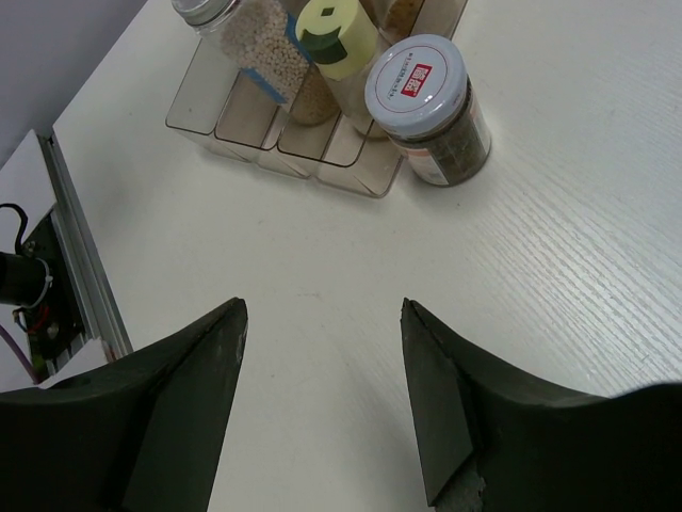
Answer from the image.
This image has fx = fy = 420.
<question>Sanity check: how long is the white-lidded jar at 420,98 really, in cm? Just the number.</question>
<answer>10.4</answer>
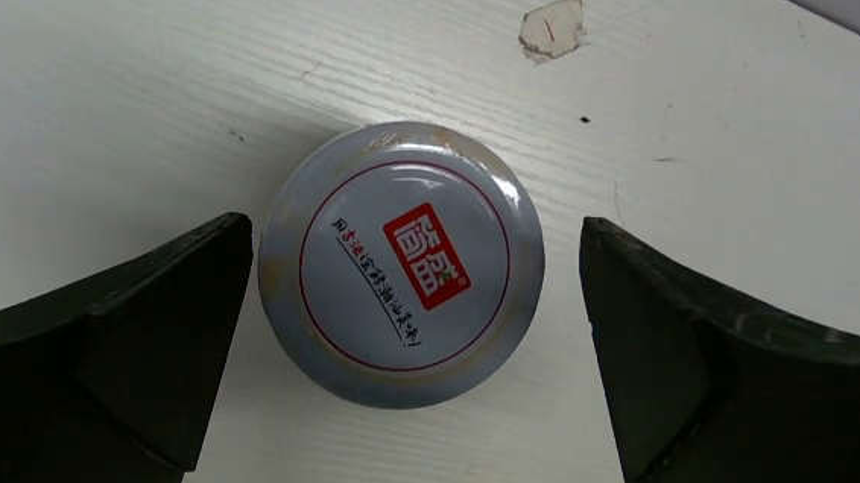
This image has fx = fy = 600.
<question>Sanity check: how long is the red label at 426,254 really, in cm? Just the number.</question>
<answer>2.0</answer>
